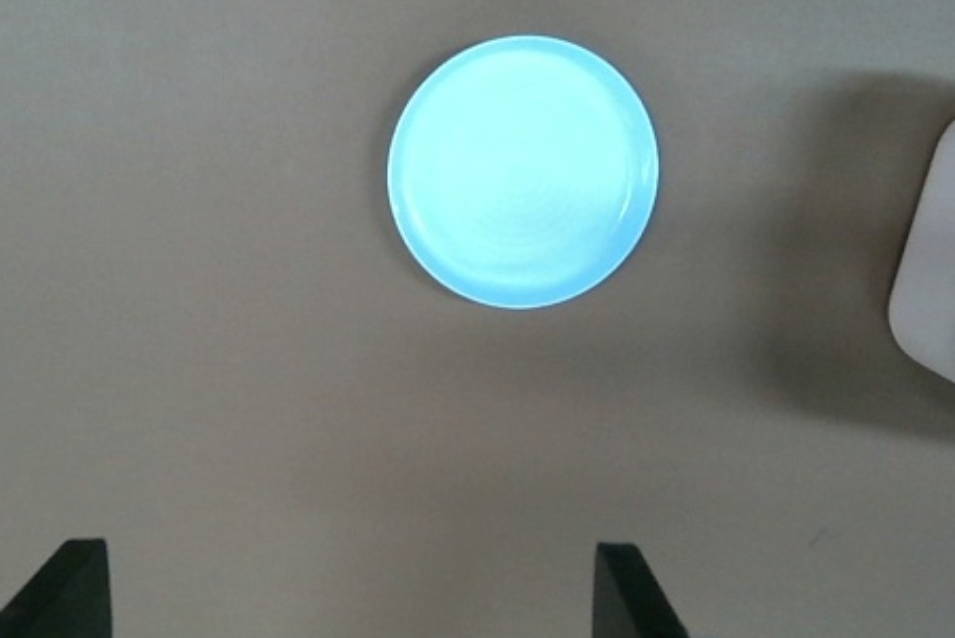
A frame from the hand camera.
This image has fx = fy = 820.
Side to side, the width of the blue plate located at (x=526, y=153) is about 18.5 centimeters.
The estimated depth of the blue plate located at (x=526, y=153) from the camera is 57.2 centimeters.
